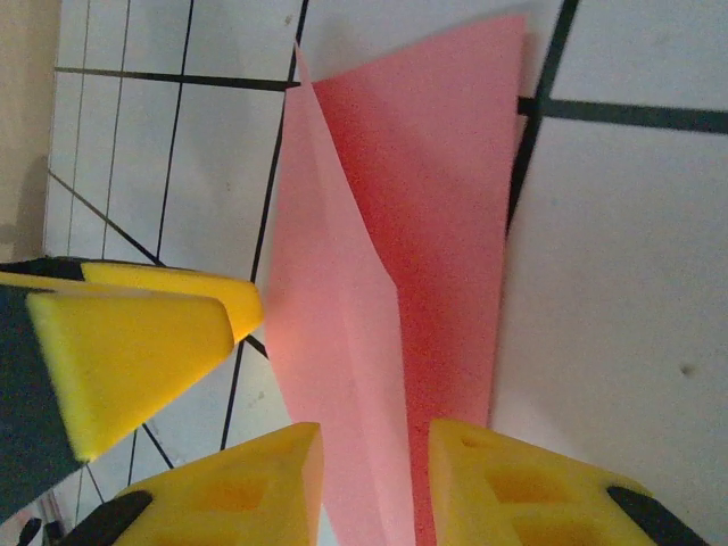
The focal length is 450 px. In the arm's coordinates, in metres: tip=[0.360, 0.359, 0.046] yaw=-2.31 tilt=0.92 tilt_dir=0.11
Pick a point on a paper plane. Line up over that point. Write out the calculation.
Paper plane: at (421, 229)
Where the gripper would land: (455, 419)
Error right in the picture ≈ -0.008 m
Error up in the picture ≈ 0.051 m
Picture right, in the arm's axes = (cos(yaw), sin(yaw)) = (cos(-2.31), sin(-2.31)) = (-0.674, -0.739)
Picture up, in the arm's axes = (-sin(yaw), cos(yaw)) = (0.739, -0.674)
Move = error right × picture right + error up × picture up = -0.008 × (-0.674, -0.739) + 0.051 × (0.739, -0.674) = (0.043, -0.028) m
Target = tip + move = (0.360, 0.359) + (0.043, -0.028) = (0.403, 0.331) m
Distance to move = √(0.043² + (-0.028)²) = 0.051 m
Lined up to begin with (within 0.02 m)? 0.051 ≥ 0.02, so no
